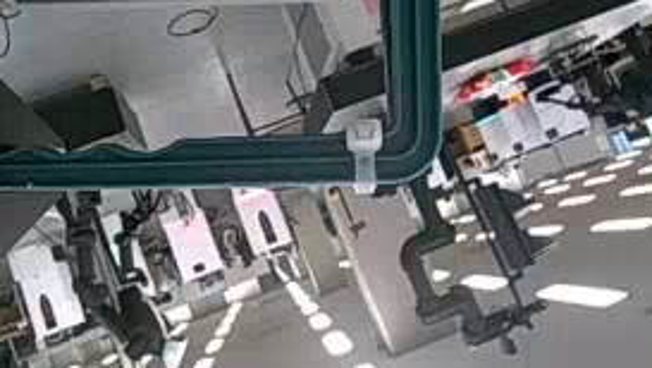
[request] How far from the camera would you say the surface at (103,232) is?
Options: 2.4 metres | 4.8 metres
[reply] 2.4 metres
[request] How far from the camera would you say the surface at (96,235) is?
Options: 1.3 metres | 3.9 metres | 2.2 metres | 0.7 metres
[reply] 2.2 metres
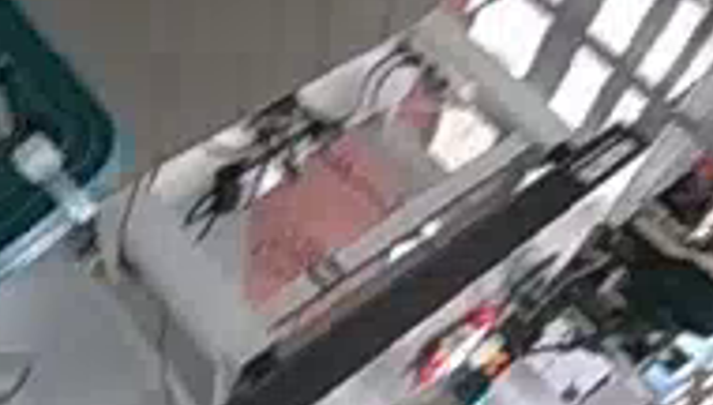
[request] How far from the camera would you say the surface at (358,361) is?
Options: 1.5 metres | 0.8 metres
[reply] 1.5 metres
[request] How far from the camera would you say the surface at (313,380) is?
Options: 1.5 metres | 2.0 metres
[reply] 1.5 metres
